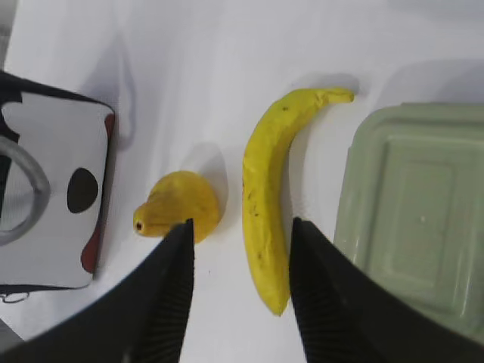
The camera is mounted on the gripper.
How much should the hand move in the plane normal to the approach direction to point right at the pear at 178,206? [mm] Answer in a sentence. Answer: Aligning the claw with the pear at 178,206 in the gripper's own frame takes 53 mm left and 102 mm down.
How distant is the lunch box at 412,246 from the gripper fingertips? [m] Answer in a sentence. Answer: The Euclidean distance from the gripper fingertips to the lunch box at 412,246 is 0.147 m.
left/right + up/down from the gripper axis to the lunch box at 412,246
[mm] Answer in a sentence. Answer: The in-plane displacement from the gripper axis to the lunch box at 412,246 amounts to 105 mm right and 63 mm down.
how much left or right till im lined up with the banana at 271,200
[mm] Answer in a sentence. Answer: The lateral move that lines the hand up with the banana at 271,200 is 30 mm right.
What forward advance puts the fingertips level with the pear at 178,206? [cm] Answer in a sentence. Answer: To be level with the pear at 178,206, the gripper must still advance 20.0 cm.
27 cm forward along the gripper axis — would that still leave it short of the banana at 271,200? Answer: nope
